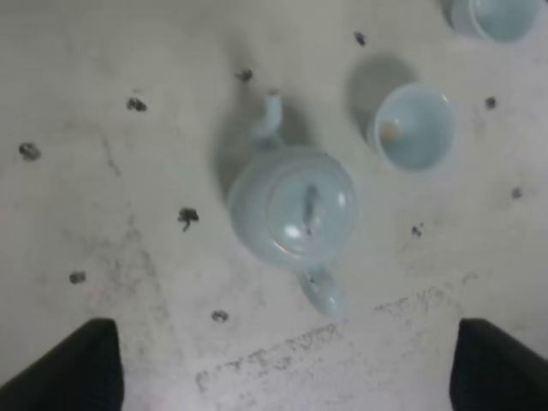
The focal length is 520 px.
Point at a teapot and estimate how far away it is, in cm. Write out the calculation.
Location: (292, 200)
Opposite edges: (250, 250), (343, 168)
Apparent span = √((343 − 250)² + (250 − 168)²) = 124 px
Actual span ≈ 6.6 cm
Distance = focal length × actual span / apparent span = 520 × 6.6 / 124 = 27.7 cm
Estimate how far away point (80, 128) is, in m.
0.301
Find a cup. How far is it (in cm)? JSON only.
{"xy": [497, 20], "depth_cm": 36.1}
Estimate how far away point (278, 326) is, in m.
0.349
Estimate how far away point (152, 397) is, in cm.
32.9
